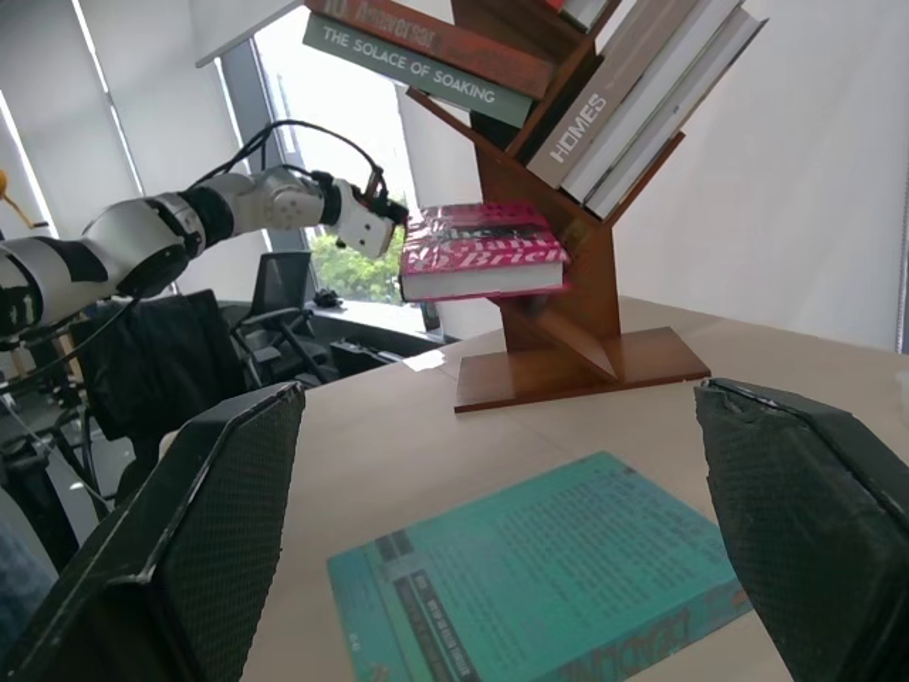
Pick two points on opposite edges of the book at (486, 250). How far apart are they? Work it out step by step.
Actual span ≈ 15.2 cm
Endpoints: (402, 255), (562, 247)
Span in pixels = √((562 - 402)² + (255 - 247)²) = 160 px
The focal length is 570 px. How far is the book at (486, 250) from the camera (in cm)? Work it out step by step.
Distance from the camera = focal length × actual span / span in pixels = 570 × 15.2 / 160 = 54.1 cm
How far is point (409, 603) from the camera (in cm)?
34.4
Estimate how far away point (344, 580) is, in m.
0.38
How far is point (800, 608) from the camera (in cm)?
7.1
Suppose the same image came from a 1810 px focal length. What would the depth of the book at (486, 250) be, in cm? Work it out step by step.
Distance from the camera = focal length × actual span / span in pixels = 1810 × 15.2 / 160 = 171.9 cm
